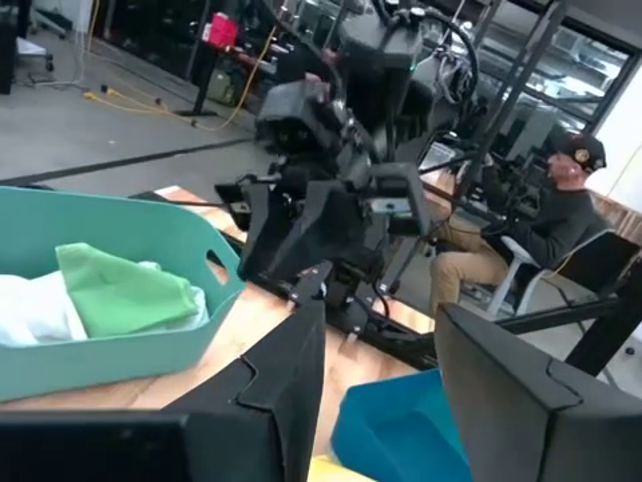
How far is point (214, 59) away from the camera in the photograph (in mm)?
4414

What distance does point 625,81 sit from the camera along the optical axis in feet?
11.81

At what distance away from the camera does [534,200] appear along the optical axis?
187.6 centimetres

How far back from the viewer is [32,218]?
1.541 feet

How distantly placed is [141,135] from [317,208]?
3595 mm

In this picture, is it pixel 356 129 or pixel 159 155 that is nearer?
pixel 356 129

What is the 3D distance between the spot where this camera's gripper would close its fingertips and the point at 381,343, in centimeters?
58.0

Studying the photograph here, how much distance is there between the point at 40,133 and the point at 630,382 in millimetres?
4399

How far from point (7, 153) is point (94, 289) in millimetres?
2617

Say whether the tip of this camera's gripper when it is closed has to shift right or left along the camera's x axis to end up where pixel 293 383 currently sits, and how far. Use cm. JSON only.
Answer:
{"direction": "left", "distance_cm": 2.0}

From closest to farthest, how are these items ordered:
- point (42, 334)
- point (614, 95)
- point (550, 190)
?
point (42, 334) → point (550, 190) → point (614, 95)

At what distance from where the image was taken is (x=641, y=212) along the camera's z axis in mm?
3679

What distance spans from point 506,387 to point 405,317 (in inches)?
28.86

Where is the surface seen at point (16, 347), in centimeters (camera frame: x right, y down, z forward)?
(-23.3, 8.2, 34.2)

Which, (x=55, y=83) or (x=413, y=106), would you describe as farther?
(x=55, y=83)

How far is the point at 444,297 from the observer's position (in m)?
2.06

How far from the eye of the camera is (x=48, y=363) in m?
0.37

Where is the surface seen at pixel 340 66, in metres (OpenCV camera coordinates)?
(0.016, -0.137, 0.340)

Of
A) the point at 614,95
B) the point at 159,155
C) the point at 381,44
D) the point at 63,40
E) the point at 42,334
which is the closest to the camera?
the point at 381,44

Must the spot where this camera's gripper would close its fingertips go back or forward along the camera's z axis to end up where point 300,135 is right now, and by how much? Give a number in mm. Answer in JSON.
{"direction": "forward", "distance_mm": 209}

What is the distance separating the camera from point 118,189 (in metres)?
2.60

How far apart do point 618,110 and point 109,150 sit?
4.11 metres

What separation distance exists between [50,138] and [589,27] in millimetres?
4387

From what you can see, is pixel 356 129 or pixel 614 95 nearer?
pixel 356 129

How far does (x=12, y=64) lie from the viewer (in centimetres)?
312.8

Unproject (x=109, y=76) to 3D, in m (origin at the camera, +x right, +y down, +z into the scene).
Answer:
(-2.150, -1.668, 4.519)

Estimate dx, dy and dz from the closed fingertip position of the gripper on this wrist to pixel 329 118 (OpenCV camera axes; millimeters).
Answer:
(-10, -109, 206)
